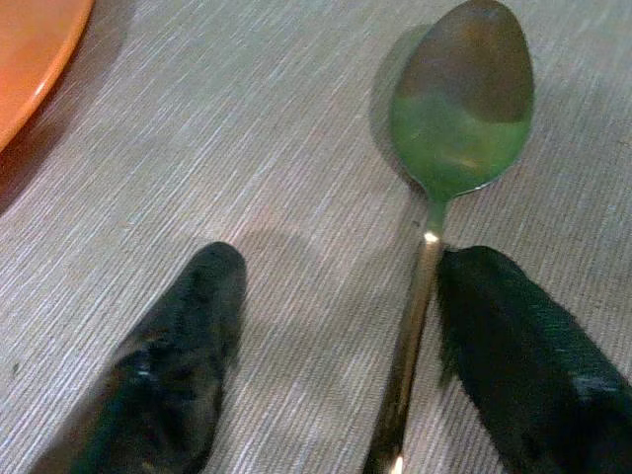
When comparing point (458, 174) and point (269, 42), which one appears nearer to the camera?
point (458, 174)

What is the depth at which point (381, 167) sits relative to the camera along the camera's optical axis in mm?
116

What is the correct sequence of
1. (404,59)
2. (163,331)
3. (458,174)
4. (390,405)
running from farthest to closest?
(404,59) > (458,174) > (390,405) > (163,331)

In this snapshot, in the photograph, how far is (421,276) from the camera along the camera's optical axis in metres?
0.099

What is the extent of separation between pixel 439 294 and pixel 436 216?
20mm

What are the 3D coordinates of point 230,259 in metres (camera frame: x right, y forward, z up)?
(-0.021, 0.097, -0.006)

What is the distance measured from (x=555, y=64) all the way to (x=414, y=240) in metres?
0.077

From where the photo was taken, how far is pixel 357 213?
110mm

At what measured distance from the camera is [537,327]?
0.216 ft

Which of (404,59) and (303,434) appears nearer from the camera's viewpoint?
(303,434)

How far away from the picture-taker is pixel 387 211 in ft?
0.359

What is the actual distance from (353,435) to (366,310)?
2.8 centimetres

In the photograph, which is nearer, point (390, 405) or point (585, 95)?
point (390, 405)

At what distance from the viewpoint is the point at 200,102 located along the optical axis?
0.131m

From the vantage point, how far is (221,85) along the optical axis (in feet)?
0.438

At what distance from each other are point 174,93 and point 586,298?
134 mm

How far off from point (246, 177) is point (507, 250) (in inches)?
2.93

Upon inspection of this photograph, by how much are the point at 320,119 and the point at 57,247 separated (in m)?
0.084

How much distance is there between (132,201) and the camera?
116mm

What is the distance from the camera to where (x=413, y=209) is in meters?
0.109

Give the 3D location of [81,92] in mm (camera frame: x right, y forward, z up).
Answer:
(-79, 135, 47)

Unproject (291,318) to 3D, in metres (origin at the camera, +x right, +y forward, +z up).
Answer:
(-0.006, 0.099, -0.021)

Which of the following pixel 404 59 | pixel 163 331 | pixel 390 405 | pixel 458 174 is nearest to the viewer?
pixel 163 331
